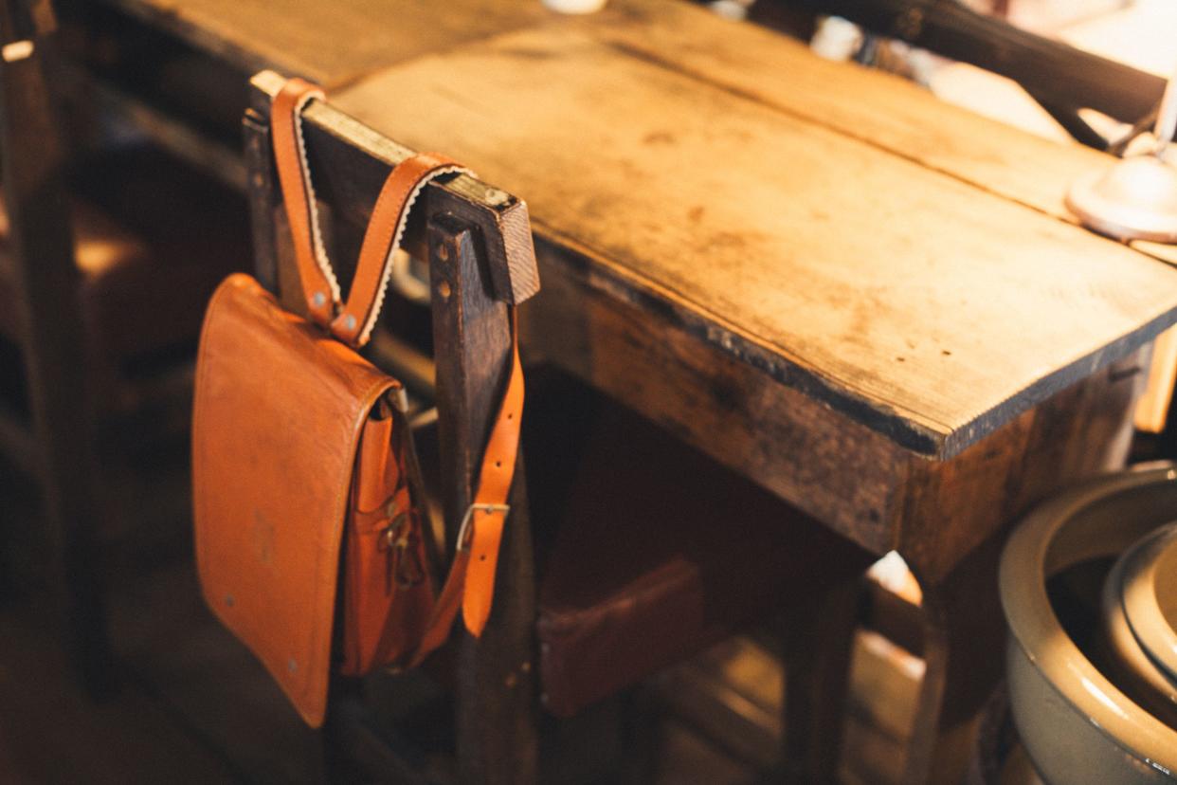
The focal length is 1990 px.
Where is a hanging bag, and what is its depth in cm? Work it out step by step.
Position in the image: (329, 461)
Edges: (296, 79), (319, 724)
Size in pixels = sqrt((319 - 296)**2 + (724 - 79)**2) = 645 px
Physical size ~ 47.6 cm
Distance = focal length * physical size / size in pixels = 1990 * 47.6 / 645 = 146.9 cm
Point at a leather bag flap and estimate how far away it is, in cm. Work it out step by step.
Position in the image: (277, 479)
Edges: (256, 282), (309, 722)
Size in pixels = sqrt((309 - 256)**2 + (722 - 282)**2) = 443 px
Physical size ~ 33.4 cm
Distance = focal length * physical size / size in pixels = 1990 * 33.4 / 443 = 150.0 cm
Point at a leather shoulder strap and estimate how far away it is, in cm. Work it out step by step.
Position in the image: (482, 521)
Edges: (419, 663), (511, 306)
Size in pixels = sqrt((511 - 419)**2 + (663 - 306)**2) = 369 px
Physical size ~ 26.6 cm
Distance = focal length * physical size / size in pixels = 1990 * 26.6 / 369 = 143.5 cm
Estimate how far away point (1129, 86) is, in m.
1.762
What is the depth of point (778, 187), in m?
1.597
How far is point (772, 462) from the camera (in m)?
1.479
